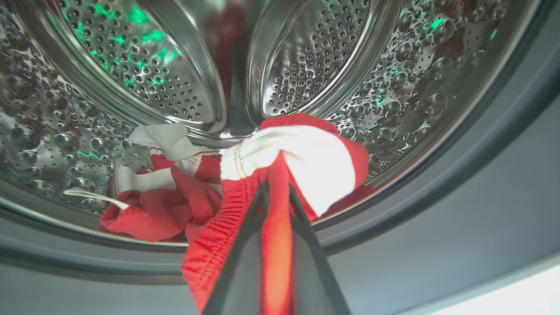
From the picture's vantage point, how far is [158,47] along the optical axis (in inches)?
11.63

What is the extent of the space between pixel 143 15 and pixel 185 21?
5.3 cm

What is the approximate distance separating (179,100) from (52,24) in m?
0.169

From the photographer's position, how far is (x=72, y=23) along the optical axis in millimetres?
244

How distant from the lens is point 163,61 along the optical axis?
1.016ft

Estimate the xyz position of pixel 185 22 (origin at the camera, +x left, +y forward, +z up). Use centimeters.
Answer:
(12.2, 27.4, 17.0)

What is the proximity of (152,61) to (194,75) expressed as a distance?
0.197 ft

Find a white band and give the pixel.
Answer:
(306,158)

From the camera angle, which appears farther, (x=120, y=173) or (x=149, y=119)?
(x=149, y=119)

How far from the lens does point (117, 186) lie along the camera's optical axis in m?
0.246

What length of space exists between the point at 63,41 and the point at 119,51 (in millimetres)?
61

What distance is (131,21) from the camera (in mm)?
267

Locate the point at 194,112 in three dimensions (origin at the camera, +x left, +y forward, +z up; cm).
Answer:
(14.4, 36.8, 7.0)

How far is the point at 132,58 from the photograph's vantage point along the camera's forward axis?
0.969 ft

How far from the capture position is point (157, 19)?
10.70 inches

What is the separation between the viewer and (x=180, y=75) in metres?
0.327
